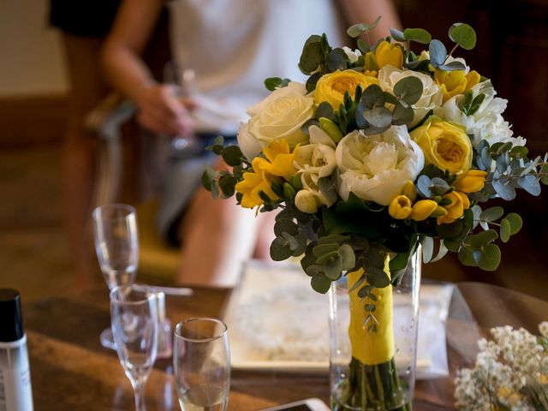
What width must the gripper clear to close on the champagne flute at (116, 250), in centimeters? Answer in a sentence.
The champagne flute at (116, 250) is roughly 6 cm across.
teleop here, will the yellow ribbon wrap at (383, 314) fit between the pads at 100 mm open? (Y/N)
Y.
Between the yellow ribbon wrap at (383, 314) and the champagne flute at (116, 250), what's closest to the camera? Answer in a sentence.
Of the champagne flute at (116, 250) and the yellow ribbon wrap at (383, 314), the one nearer the lens is the yellow ribbon wrap.
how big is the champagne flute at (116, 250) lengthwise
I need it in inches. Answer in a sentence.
Judging from the image, the champagne flute at (116, 250) is about 8 in long.
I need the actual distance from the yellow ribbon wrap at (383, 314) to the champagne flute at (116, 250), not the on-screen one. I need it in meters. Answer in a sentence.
Taking depth into account, the yellow ribbon wrap at (383, 314) and the champagne flute at (116, 250) are 0.52 m apart.
